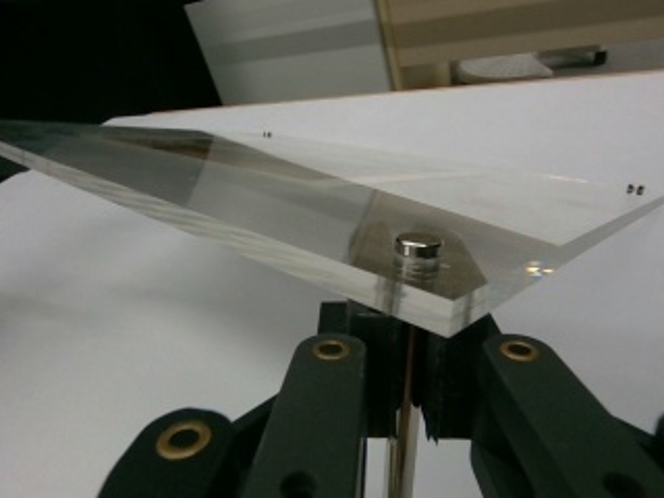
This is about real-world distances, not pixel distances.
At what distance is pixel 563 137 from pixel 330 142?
0.19m

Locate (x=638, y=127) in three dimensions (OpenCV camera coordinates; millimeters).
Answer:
(207, -82, 291)

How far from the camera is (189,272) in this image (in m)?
0.30

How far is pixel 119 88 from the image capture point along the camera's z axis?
52.12 inches

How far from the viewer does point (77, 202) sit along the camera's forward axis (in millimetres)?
458

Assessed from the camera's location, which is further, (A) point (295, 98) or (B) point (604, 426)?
(A) point (295, 98)

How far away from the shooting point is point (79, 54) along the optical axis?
121.7cm

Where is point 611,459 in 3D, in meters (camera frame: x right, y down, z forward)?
(0.031, 0.023, 0.047)

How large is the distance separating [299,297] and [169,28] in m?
1.51

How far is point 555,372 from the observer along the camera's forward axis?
0.208 feet

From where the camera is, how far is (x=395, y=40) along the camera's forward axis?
4.615ft

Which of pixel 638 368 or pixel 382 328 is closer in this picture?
pixel 382 328

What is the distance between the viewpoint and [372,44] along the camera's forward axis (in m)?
1.44

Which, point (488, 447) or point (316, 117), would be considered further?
point (316, 117)

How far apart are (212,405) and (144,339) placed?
0.08 metres

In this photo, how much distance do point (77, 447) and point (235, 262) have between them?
130mm

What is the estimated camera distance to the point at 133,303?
0.29 metres

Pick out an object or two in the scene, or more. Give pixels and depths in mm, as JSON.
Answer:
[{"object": "pin", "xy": [401, 461], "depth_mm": 87}]
